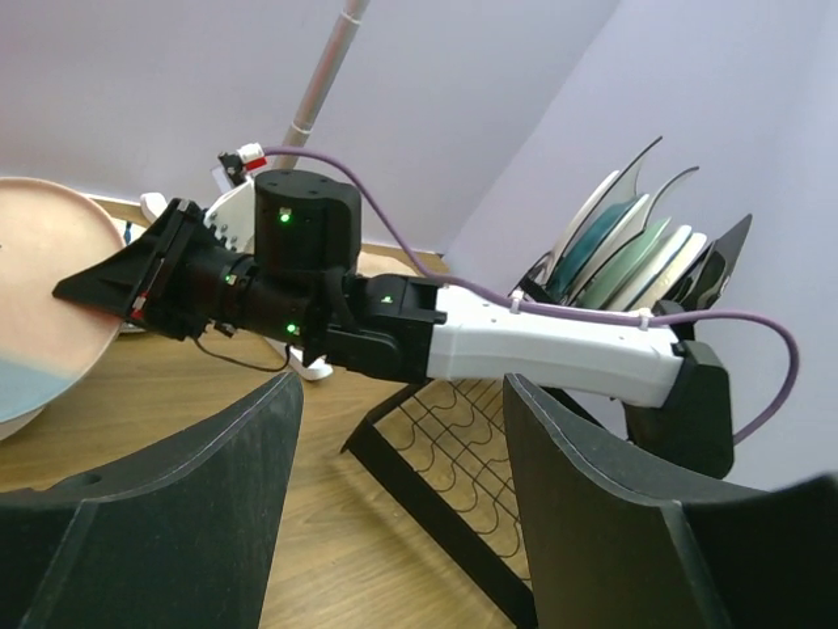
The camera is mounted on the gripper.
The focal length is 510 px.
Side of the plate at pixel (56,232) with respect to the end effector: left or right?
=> left
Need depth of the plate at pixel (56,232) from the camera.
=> around 41.5 centimeters
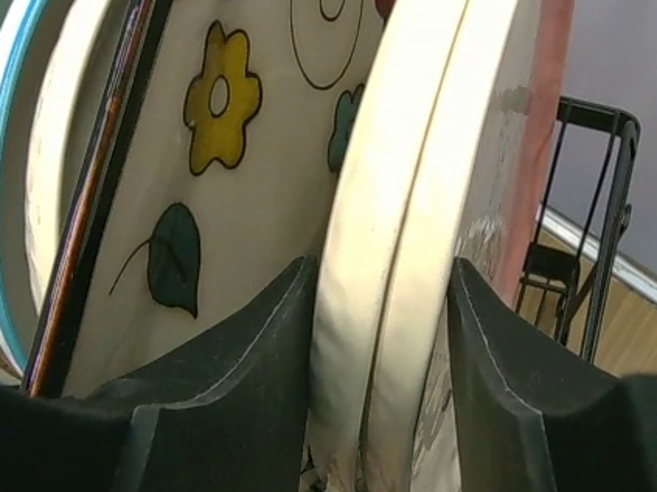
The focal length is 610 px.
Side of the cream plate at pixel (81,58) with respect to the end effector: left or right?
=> left
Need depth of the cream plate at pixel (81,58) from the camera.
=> around 12.8 centimeters
